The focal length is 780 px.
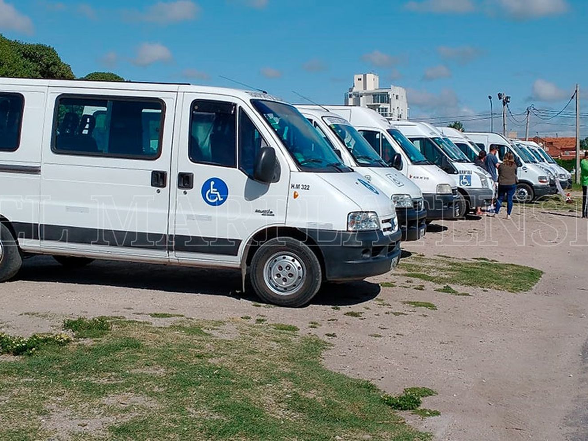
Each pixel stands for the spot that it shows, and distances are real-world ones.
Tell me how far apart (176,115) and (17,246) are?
2.65 metres

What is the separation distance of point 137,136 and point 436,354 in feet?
14.3

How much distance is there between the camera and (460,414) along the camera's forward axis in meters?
6.02

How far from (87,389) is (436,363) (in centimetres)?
341

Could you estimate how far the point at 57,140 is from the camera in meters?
9.58

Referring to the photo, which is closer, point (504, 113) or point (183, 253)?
point (183, 253)

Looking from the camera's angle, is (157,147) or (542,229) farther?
(542,229)

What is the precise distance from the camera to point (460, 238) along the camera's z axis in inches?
689

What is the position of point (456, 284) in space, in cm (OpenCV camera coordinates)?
(244, 95, 1166)

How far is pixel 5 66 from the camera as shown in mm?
27153

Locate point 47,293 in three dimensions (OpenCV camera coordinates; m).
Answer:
(-3.00, 0.89, 9.52)

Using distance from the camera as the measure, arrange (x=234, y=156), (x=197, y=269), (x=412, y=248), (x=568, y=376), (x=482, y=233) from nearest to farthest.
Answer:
(x=568, y=376) < (x=234, y=156) < (x=197, y=269) < (x=412, y=248) < (x=482, y=233)

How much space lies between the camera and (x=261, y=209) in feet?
29.9

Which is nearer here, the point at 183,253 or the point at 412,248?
the point at 183,253

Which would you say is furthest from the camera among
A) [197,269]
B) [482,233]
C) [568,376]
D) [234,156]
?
[482,233]

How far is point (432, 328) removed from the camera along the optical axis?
886 centimetres

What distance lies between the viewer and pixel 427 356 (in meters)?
7.66

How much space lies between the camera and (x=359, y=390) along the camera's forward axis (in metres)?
6.28

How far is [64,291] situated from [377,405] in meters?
5.14

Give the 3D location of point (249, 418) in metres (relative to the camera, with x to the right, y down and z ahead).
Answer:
(-0.30, 1.34, 5.26)

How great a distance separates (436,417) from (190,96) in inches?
200

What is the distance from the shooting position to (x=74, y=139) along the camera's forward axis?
31.3 ft

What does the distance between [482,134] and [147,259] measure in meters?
21.4
